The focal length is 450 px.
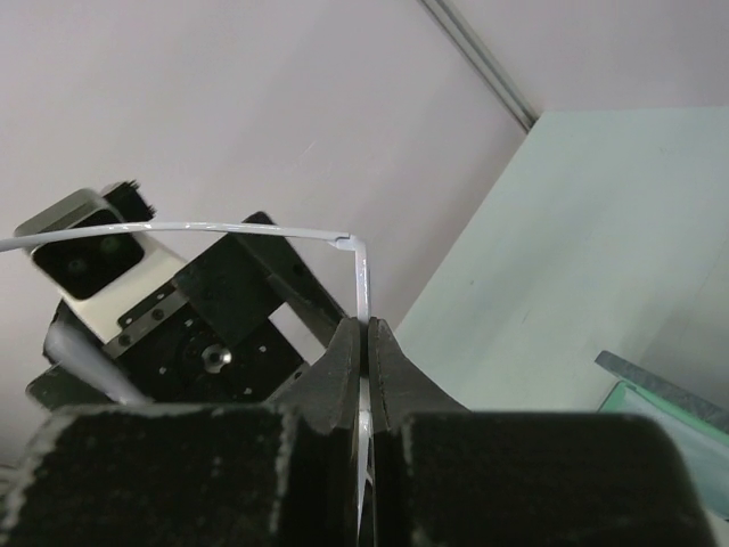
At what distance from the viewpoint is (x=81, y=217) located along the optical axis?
0.215m

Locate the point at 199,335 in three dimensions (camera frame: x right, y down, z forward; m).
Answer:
(-0.094, 0.033, 0.247)

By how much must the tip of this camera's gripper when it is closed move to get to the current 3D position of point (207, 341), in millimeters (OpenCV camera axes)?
(-89, 19, 98)

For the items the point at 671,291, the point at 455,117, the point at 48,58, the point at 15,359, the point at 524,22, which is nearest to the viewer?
the point at 671,291

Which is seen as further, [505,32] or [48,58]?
[505,32]

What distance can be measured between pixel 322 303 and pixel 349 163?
0.605 m

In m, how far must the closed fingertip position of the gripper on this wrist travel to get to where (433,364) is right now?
0.638

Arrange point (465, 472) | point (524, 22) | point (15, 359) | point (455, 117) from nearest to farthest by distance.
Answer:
point (465, 472)
point (15, 359)
point (524, 22)
point (455, 117)

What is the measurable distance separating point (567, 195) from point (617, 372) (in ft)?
1.205

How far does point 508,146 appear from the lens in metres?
0.929

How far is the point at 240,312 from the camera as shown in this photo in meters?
0.249

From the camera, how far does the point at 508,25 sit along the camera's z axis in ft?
2.383

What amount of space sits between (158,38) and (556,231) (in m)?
0.660

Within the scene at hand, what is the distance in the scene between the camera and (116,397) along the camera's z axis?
211 millimetres

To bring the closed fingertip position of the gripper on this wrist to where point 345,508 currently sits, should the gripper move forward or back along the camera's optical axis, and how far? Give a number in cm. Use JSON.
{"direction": "back", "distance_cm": 8.3}

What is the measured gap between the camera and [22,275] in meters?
0.622

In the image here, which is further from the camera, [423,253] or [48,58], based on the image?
[423,253]

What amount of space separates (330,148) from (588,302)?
0.478 m

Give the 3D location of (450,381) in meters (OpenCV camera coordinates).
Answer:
(0.130, 0.169, 0.717)

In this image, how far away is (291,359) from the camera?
273 millimetres

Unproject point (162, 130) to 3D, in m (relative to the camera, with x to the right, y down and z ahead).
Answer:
(-0.308, -0.217, 0.656)

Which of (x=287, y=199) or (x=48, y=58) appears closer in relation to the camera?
(x=48, y=58)

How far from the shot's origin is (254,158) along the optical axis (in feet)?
2.373

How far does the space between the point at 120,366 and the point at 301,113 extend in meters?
0.597

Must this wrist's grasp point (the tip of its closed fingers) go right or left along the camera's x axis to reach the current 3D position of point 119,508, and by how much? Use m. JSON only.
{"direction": "left", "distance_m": 0.016}

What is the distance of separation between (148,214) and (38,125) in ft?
1.652

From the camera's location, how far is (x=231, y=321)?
0.247m
